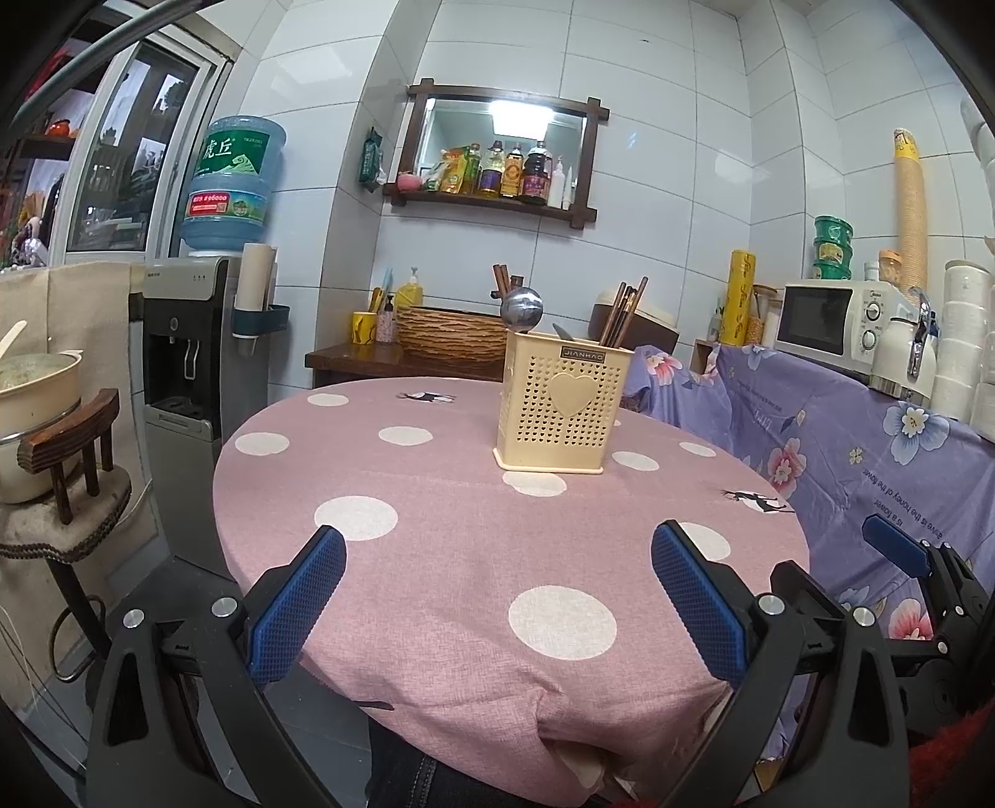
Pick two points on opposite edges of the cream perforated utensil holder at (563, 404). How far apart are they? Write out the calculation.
Real size ≈ 13.8 cm
Edge pixels: (501, 399), (616, 412)
Apparent size = √((616 - 501)² + (412 - 399)²) = 116 px
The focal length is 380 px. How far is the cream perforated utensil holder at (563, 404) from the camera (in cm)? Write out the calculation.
Depth = focal length · real size / apparent size = 380 · 13.8 / 116 = 45.2 cm
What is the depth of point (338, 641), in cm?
17.3
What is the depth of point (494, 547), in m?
0.29
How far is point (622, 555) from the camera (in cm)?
29.8
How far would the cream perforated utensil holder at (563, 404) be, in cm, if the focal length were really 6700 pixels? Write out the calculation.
Depth = focal length · real size / apparent size = 6700 · 13.8 / 116 = 797.1 cm
